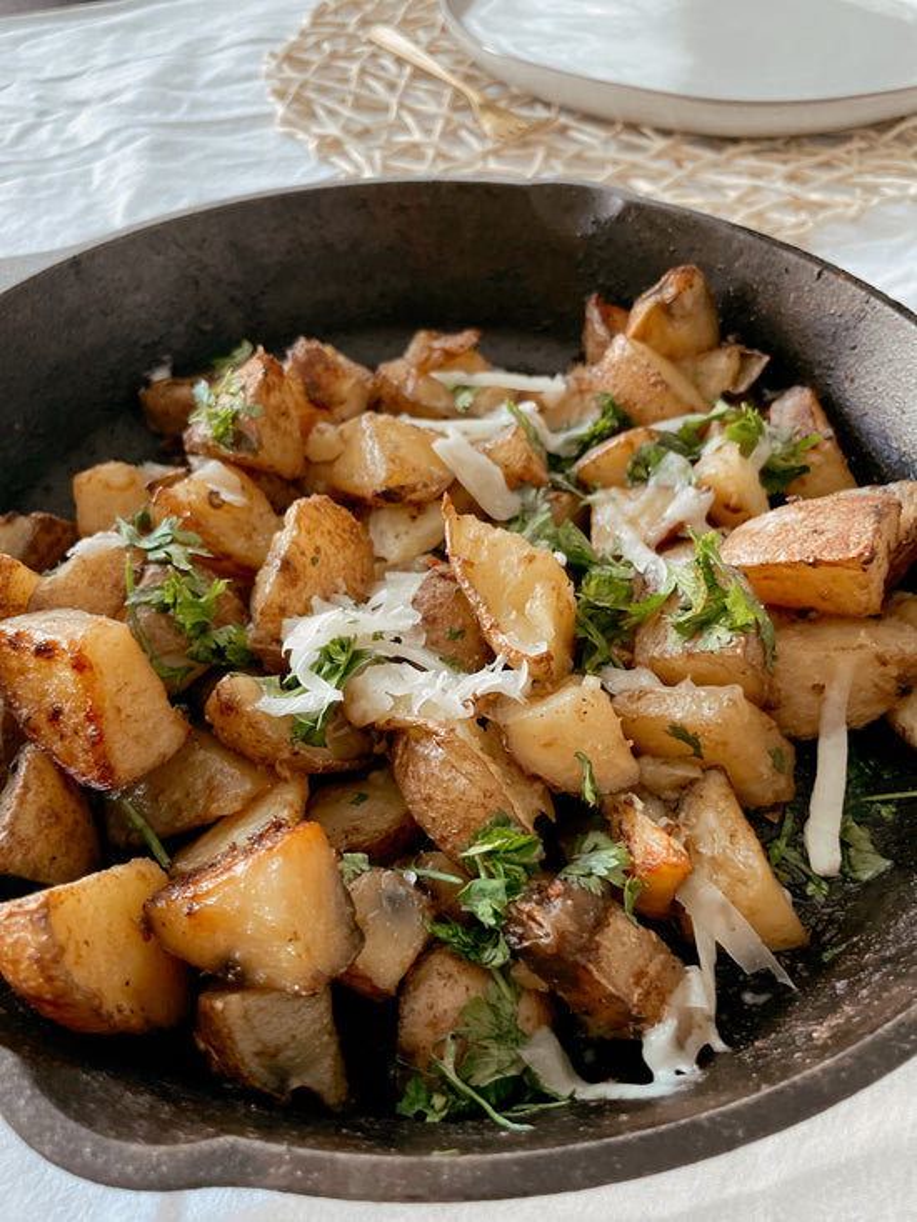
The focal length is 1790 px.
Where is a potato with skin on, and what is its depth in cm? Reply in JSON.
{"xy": [262, 914], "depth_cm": 32.9}
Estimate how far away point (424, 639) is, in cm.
38.4
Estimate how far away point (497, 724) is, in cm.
37.1
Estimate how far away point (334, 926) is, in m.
0.33
